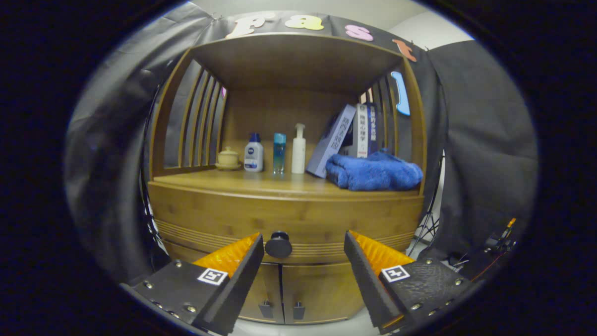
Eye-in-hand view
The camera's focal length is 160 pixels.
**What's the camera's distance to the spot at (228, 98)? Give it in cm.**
Estimated at 56.4 centimeters.

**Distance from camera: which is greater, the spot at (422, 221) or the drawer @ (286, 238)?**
The spot at (422, 221), I'd say.

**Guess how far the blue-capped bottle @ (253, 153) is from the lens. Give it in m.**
Approximately 0.498 meters.

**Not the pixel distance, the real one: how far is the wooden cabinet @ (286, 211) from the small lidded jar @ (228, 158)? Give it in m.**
Looks like 0.345 meters.

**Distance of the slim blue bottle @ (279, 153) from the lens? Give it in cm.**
Somewhere near 52.6 centimeters.

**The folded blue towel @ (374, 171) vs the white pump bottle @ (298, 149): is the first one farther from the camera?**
nope

